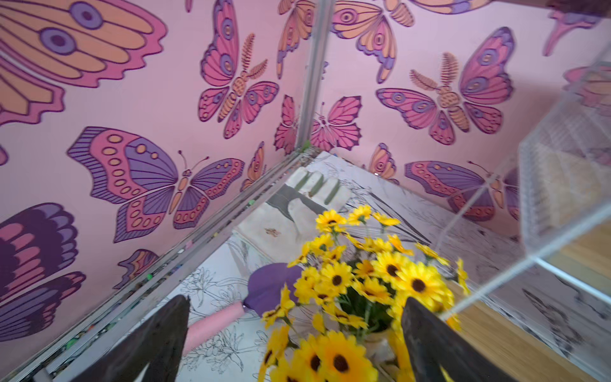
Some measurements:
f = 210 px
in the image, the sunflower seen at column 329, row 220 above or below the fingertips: above
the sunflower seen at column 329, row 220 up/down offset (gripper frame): 7.6 cm down
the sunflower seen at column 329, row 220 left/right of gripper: right
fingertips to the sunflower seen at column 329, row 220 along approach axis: 17.0 cm
